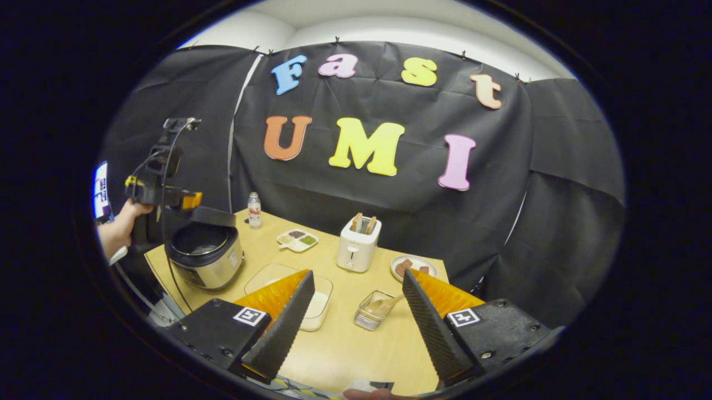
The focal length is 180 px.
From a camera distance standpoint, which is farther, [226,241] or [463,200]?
[463,200]

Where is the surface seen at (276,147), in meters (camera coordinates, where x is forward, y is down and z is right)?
(0.921, -0.371, -0.483)

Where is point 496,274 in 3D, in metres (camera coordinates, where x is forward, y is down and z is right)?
(0.726, 0.468, 0.795)

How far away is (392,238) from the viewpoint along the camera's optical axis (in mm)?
928

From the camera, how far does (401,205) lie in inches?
34.64

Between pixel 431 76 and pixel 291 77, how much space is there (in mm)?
844

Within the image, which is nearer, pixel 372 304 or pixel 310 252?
pixel 372 304

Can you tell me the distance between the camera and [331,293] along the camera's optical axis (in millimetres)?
504

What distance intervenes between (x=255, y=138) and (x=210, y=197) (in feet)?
1.779

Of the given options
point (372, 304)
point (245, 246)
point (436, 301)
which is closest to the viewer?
point (436, 301)

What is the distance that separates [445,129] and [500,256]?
2.854ft

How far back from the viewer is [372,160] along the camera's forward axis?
2.866 ft

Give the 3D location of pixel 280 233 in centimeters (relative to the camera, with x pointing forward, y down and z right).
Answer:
(81.0, 16.5, -38.7)

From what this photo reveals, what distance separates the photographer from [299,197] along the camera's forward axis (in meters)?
0.974

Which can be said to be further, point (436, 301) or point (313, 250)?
point (313, 250)

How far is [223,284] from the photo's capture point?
0.360 meters

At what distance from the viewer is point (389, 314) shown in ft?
1.414

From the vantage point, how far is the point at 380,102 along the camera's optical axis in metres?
0.792

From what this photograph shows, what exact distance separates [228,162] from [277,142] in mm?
375

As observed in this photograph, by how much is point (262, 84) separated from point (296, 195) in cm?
90.7

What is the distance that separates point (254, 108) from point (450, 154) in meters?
1.180

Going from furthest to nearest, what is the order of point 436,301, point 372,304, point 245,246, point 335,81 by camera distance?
point 335,81
point 245,246
point 372,304
point 436,301

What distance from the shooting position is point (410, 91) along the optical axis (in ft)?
2.439
